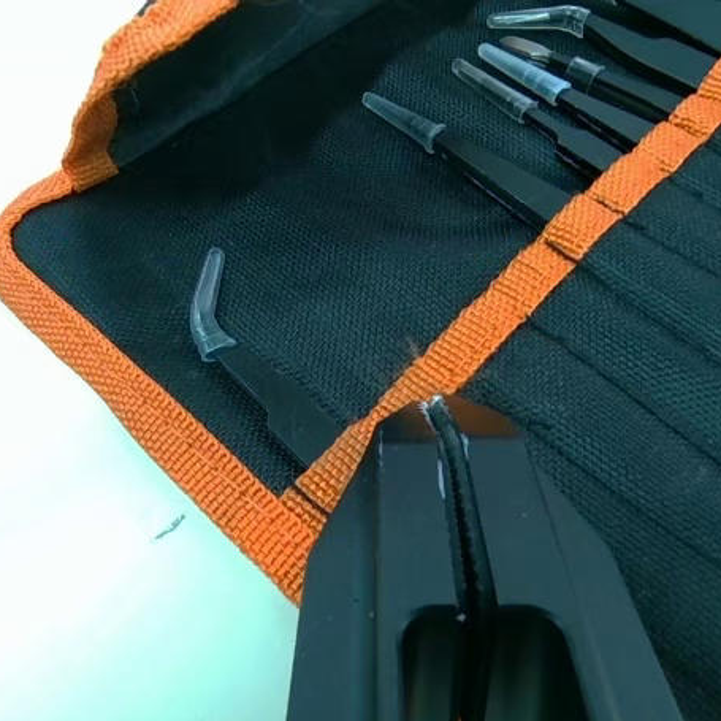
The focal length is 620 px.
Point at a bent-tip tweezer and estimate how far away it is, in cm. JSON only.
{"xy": [631, 94], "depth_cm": 14.2}
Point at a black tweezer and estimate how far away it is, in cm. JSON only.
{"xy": [525, 194], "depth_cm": 12.6}
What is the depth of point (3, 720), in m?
0.100
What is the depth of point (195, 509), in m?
0.111
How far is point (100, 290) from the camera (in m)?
0.126
